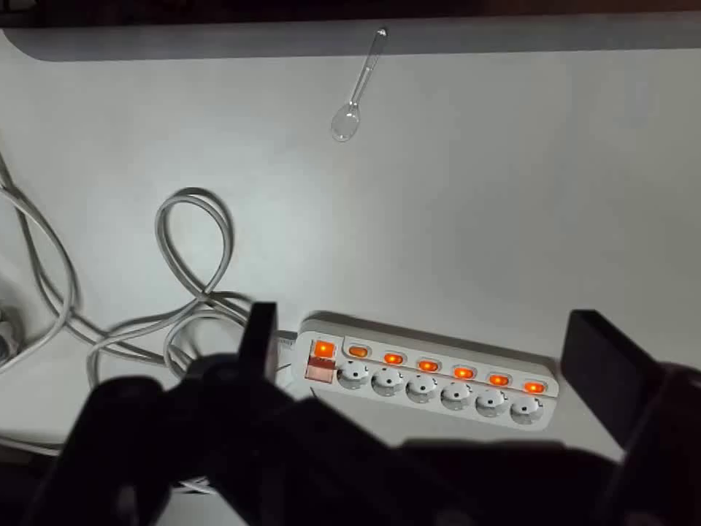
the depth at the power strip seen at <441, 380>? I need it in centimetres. 64.2 cm.
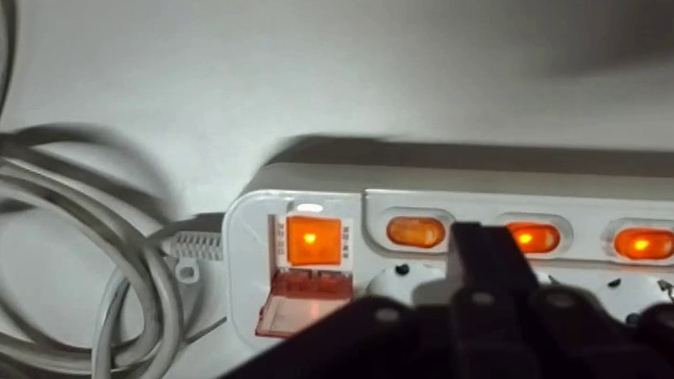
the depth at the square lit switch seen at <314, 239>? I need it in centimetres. 26.9 cm.
